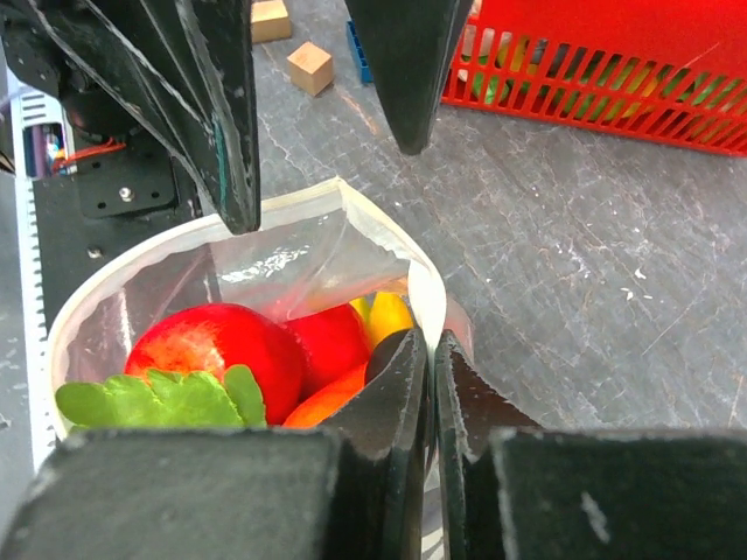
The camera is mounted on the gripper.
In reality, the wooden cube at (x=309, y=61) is 4 cm wide.
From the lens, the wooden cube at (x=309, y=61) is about 46 cm away.
